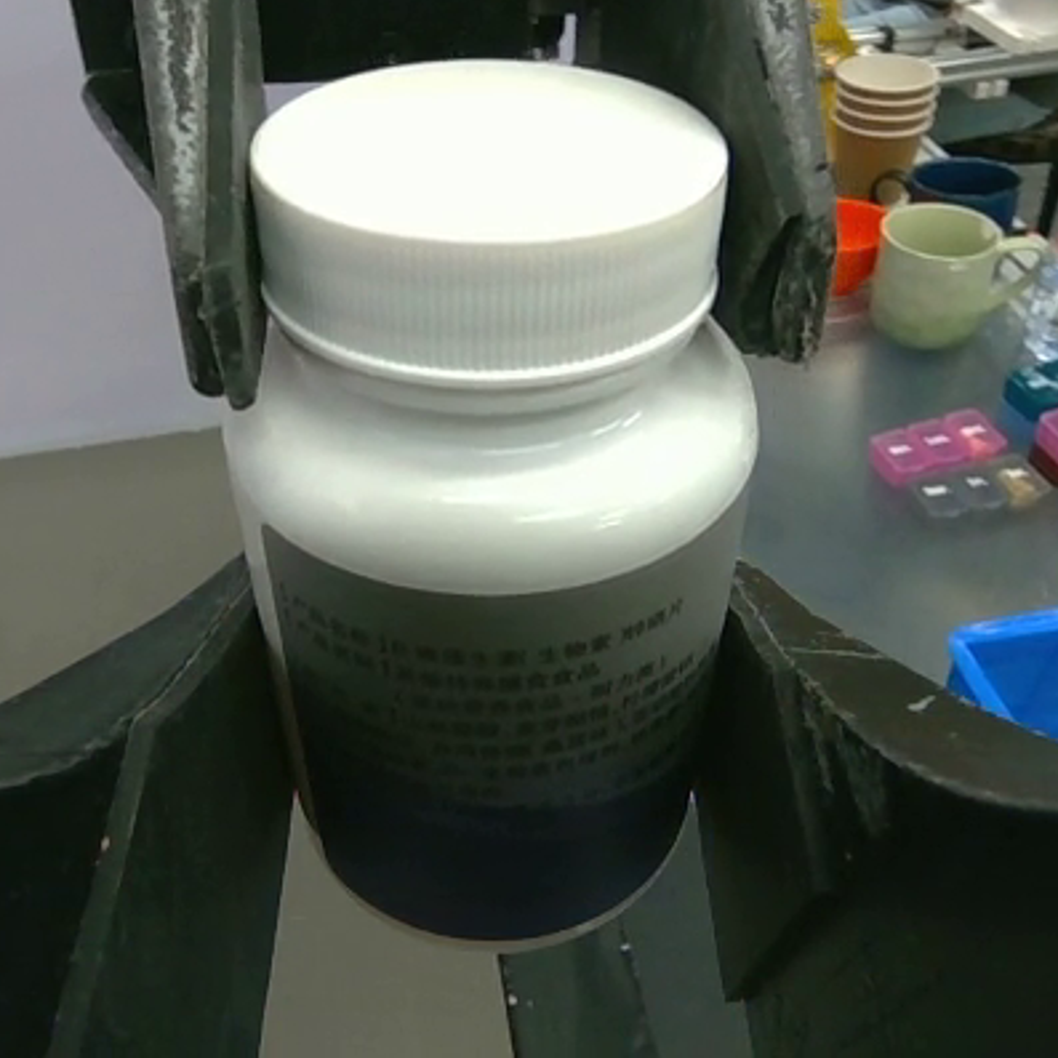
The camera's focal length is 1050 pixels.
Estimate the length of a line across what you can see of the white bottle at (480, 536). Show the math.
True span ≈ 9.1 cm
Endpoints: (442, 937), (527, 62)
Span in the image = sqrt((527 - 442)^2 + (937 - 62)^2) = 879 px
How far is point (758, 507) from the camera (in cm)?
72.2
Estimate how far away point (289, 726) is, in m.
0.113
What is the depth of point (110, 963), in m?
0.069
